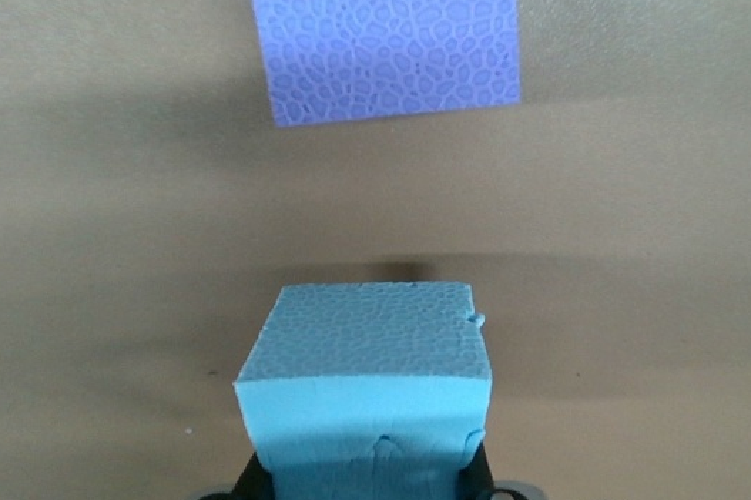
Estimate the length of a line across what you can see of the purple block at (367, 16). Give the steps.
True size ≈ 6.3 cm
Edge pixels: (256, 21), (516, 11)
Size in pixels = √((516 − 256)² + (21 − 11)²) = 260 px
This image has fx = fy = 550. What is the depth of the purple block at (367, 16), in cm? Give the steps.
Distance from the camera = focal length × true size ÷ size in pixels = 550 × 6.3 ÷ 260 = 13.3 cm
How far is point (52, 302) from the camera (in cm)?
22.5
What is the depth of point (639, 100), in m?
0.183
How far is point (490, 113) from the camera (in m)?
0.188
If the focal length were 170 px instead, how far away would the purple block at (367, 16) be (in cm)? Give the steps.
Distance from the camera = focal length × true size ÷ size in pixels = 170 × 6.3 ÷ 260 = 4.1 cm
